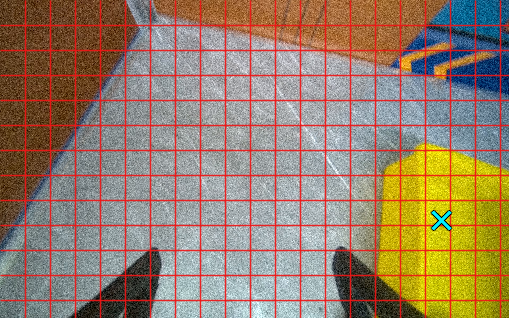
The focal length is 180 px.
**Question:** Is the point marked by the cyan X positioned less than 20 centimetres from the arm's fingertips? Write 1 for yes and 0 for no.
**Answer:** 0

